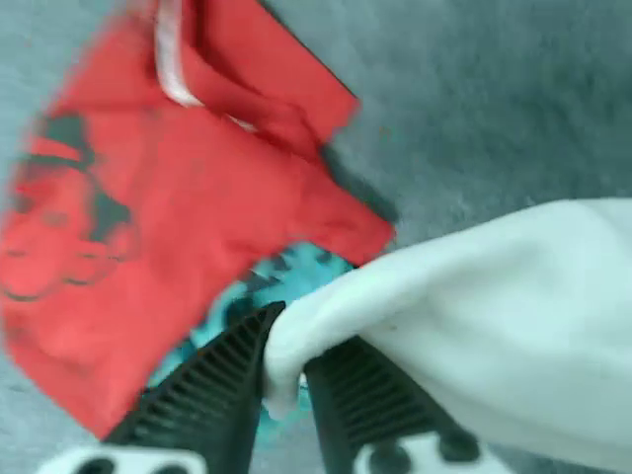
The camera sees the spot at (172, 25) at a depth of 0.23m.
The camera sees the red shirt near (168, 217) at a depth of 0.22m.
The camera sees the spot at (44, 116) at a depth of 0.25m.
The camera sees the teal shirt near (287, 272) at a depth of 0.21m.
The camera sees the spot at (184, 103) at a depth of 0.23m.
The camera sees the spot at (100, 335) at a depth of 0.21m.
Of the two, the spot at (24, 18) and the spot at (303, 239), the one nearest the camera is the spot at (303, 239).
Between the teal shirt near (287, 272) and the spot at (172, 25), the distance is 0.14m.
